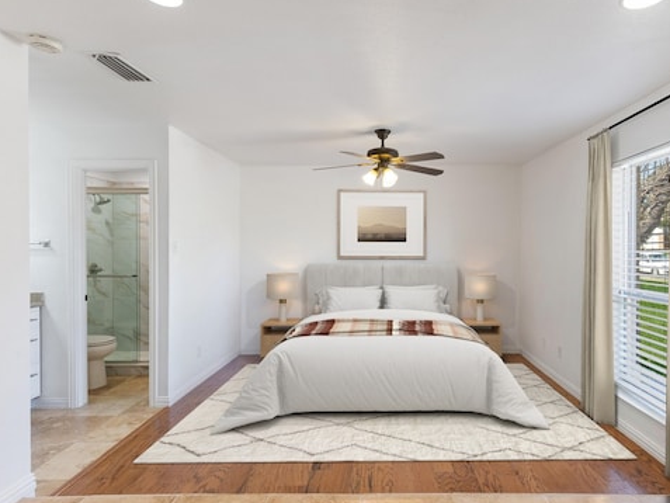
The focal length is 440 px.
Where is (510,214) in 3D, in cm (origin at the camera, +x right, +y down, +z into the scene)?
(226, -48, 549)

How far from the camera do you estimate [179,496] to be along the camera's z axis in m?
2.37

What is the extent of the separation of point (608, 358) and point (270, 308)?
12.8 ft

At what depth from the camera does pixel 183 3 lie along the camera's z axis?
1.94 metres

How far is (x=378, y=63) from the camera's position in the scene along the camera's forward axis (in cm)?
248

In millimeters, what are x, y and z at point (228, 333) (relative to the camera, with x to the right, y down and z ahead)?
(-1241, 971, 5413)

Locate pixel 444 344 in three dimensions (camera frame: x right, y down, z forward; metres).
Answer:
(0.88, 0.74, 3.46)

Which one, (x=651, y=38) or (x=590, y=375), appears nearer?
(x=651, y=38)

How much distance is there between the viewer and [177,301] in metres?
4.12

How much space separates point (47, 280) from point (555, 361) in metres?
4.83

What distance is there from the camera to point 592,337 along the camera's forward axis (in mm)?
3340

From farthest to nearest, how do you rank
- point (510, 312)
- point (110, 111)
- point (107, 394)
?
point (510, 312), point (107, 394), point (110, 111)

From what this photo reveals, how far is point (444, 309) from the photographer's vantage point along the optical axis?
16.6 feet

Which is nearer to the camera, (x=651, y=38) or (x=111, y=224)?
(x=651, y=38)

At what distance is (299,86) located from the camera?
2882mm

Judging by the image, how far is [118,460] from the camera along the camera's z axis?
9.93ft

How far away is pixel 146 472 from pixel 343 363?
1441mm

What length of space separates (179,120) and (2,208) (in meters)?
1.76

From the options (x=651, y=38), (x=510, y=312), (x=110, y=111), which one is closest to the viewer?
(x=651, y=38)

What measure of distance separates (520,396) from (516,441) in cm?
39

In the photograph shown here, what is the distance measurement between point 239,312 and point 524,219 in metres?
3.77

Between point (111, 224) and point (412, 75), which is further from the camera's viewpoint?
point (111, 224)

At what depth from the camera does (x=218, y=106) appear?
3.38m
